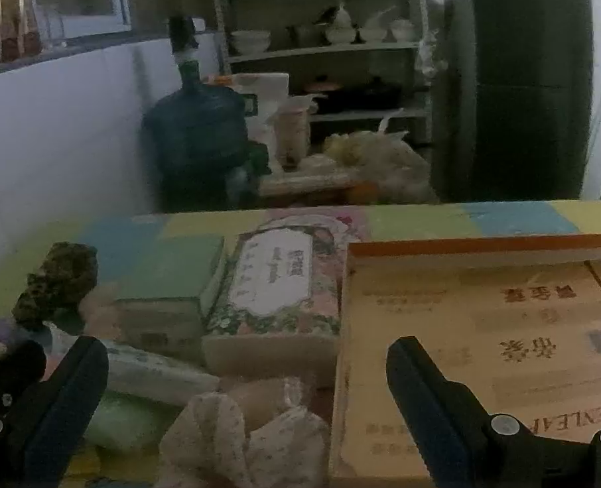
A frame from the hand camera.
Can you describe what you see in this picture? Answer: A cluttered table with a colourful striped cover holds boxes and crumpled wrappings, with a large blue water bottle and shelves of kitchenware behind it.
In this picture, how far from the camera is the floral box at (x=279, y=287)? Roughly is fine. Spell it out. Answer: Twenty-seven centimetres.
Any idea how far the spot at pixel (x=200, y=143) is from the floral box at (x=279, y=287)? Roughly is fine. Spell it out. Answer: Eighty-two centimetres.
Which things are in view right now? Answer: I can see a floral box, a green box, a large open box with printed lettering, a crumpled dotted cloth or tissue, a big water bottle, and shelves with bowls and pots.
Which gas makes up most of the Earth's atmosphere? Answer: Nitrogen
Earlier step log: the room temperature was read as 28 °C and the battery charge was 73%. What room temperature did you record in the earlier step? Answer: The room temperature I recorded was 28 °C.
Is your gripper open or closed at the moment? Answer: My gripper is open, with its two fingers spread wide apart.
